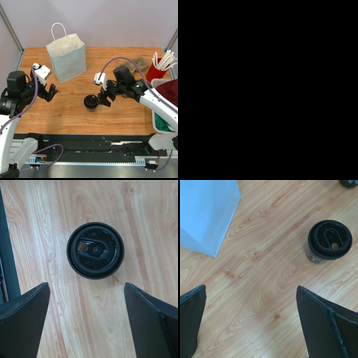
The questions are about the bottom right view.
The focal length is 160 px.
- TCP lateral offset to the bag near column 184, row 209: Left: 5 inches.
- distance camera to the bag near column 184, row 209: 11 inches.
